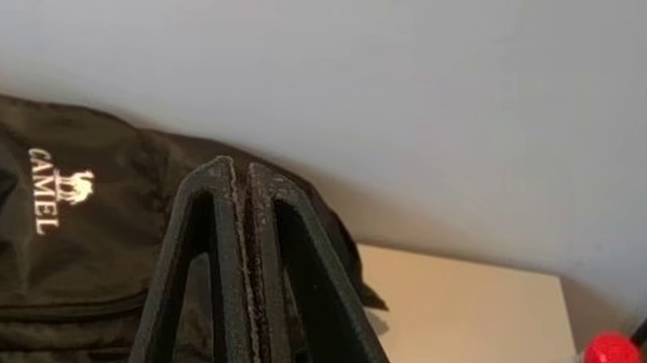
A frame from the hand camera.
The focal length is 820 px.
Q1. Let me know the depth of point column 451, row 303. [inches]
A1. ~32.4 in

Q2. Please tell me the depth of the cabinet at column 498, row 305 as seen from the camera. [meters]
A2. ~0.836 m

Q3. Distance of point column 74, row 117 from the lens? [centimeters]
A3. ~70.7 cm

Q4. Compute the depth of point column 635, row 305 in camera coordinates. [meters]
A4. ~0.927 m

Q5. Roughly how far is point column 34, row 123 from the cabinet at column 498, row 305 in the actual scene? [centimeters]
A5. ~47.7 cm

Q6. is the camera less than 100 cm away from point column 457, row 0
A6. Yes

